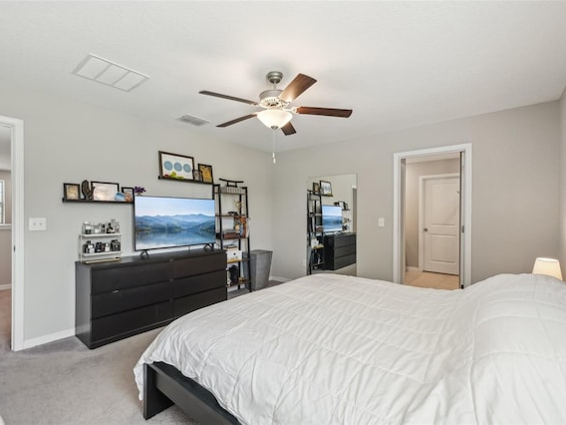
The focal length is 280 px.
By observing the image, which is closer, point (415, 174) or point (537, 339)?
point (537, 339)

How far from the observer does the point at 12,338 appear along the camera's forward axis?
262cm

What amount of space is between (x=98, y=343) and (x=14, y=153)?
1953 mm

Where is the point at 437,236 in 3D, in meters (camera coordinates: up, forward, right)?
(-0.50, 5.78, 3.14)

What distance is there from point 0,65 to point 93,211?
146 centimetres

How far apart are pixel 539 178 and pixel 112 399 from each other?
434 centimetres

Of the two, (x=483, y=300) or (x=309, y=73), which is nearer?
(x=483, y=300)

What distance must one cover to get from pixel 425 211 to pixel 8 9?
636cm

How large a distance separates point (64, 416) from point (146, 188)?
7.97ft

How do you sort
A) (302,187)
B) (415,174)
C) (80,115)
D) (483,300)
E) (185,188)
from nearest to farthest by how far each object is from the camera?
(483,300)
(80,115)
(185,188)
(302,187)
(415,174)

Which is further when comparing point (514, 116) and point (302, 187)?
point (302, 187)

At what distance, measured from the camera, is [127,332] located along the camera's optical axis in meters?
2.87

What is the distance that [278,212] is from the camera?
528 cm

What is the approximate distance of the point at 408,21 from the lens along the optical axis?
1750 mm

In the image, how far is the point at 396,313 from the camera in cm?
174

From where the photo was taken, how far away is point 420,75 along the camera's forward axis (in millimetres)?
2419

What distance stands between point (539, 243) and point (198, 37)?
3.78 m

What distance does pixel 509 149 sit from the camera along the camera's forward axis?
10.4 feet

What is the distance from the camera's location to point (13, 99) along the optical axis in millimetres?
2623

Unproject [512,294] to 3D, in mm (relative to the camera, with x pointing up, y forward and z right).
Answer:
(-413, 1432, 1152)

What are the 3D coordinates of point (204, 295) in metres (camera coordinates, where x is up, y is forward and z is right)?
(-1.05, 3.58, -0.99)

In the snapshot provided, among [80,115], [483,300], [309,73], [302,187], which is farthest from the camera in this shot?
[302,187]

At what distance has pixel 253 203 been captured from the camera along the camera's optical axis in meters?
5.00
